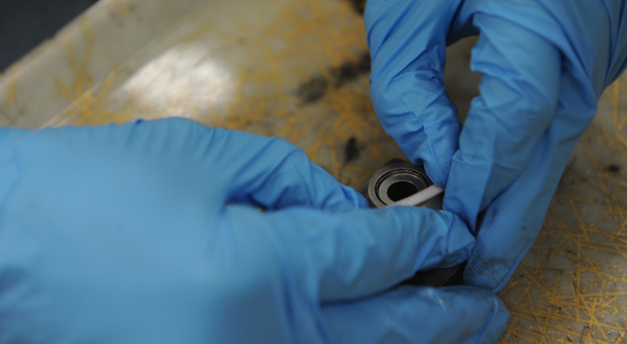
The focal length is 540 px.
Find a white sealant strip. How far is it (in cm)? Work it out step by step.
Position in the image: (420, 196)
Endpoints: (388, 206), (443, 188)
Span in pixels = √((443 - 388)² + (206 - 188)²) = 58 px
Real span ≈ 1.7 cm
Depth = focal length · real span / span in pixels = 540 · 1.7 / 58 = 15.8 cm
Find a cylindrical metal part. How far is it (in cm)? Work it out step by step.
Position in the image: (397, 190)
Endpoints: (386, 164), (446, 284)
Span in pixels = √((446 - 386)² + (284 - 164)²) = 134 px
Real span ≈ 4.1 cm
Depth = focal length · real span / span in pixels = 540 · 4.1 / 134 = 16.5 cm
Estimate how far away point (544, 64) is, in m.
0.133
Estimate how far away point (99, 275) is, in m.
0.122
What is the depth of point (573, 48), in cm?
13.6
